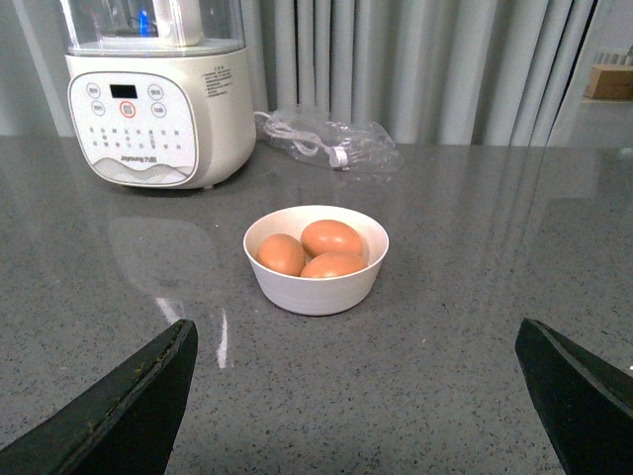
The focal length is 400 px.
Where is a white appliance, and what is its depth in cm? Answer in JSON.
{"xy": [159, 88], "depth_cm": 42.3}
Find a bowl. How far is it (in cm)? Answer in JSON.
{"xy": [302, 296], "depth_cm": 29.2}
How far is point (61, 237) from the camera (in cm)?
41.9
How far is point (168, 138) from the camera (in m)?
0.451
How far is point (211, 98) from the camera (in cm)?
45.4
